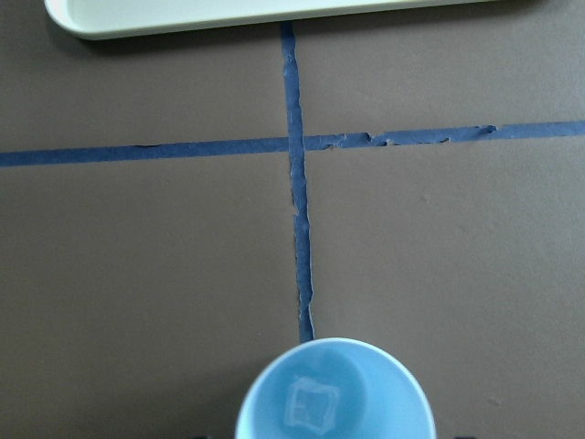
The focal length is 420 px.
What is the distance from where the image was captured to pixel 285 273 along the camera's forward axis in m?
0.257

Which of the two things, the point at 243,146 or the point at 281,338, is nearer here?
the point at 281,338

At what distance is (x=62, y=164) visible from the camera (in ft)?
0.886

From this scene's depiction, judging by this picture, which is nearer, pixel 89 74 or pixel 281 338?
pixel 281 338

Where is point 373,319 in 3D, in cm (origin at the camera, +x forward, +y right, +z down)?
(25.2, 4.8, 6.1)

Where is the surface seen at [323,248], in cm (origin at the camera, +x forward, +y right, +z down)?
(26.0, 1.8, 1.9)

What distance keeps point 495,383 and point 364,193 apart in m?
0.135

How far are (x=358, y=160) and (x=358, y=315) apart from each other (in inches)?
3.80

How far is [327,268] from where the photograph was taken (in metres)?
0.258

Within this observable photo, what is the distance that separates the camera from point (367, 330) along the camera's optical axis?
251 millimetres

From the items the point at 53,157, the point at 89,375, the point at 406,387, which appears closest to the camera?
the point at 406,387

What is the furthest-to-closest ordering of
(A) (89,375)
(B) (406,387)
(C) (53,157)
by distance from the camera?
(C) (53,157) → (A) (89,375) → (B) (406,387)

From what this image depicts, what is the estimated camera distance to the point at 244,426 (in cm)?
18.3

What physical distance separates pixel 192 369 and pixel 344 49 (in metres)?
0.226

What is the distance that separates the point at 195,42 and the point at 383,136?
142mm

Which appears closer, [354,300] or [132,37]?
[354,300]

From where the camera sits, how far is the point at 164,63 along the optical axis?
0.283m

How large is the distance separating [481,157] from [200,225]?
18.4cm

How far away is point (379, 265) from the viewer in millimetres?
258

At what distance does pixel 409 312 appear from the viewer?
0.253 m

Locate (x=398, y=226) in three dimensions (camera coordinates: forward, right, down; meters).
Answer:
(0.263, 0.066, 0.005)

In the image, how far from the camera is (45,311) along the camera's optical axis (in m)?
0.253

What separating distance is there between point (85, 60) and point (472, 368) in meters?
0.314
